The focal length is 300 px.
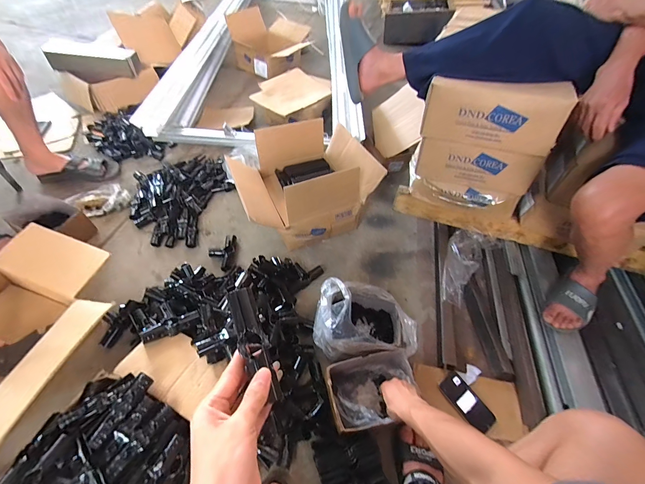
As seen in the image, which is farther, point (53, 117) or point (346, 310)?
point (53, 117)

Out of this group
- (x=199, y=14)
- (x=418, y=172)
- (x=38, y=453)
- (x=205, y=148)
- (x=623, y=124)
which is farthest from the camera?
(x=199, y=14)

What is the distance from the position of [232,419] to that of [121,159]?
137.2cm

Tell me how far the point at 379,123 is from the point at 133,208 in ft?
3.59

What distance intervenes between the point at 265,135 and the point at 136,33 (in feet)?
3.89

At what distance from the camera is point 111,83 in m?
1.46

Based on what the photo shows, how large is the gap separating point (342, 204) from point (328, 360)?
0.49 meters

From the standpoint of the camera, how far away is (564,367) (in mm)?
785

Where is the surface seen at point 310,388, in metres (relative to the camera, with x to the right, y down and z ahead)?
(-0.029, 0.364, 0.738)

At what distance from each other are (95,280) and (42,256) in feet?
0.54

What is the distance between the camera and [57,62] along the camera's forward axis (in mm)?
1421

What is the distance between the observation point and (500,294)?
972 mm

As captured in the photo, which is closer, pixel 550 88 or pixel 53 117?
pixel 550 88

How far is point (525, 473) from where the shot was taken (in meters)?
0.36

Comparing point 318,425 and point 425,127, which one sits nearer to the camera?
point 318,425

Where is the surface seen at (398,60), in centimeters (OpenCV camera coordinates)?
(21.4, -51.1, 83.7)

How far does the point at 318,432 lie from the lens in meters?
0.69

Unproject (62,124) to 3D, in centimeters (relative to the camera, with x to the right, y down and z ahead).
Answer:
(-122.6, -55.4, 139.8)

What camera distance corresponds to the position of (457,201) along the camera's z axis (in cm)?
93.7

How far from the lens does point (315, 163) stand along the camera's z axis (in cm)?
121.1

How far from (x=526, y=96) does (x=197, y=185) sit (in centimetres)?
107.9

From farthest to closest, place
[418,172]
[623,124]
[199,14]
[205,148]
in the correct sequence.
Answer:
[199,14] > [205,148] > [418,172] > [623,124]

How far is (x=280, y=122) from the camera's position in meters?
1.52
